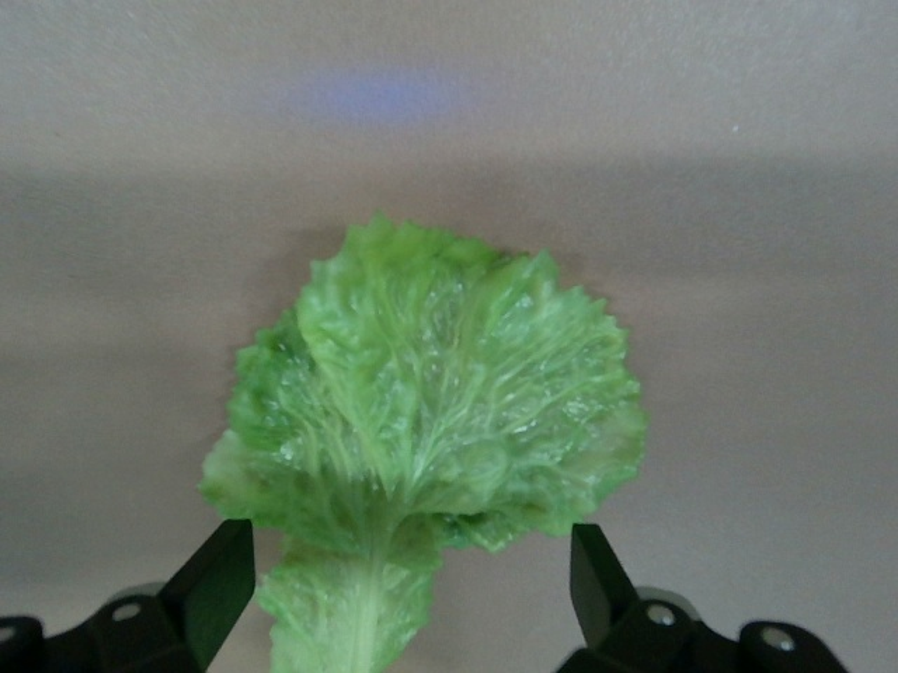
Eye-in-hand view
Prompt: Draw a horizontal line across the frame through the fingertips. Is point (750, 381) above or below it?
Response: above

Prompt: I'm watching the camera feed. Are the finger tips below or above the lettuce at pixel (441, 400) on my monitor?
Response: below

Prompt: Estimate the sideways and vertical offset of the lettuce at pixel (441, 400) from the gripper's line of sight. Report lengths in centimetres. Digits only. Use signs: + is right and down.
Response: (0.8, -4.6)

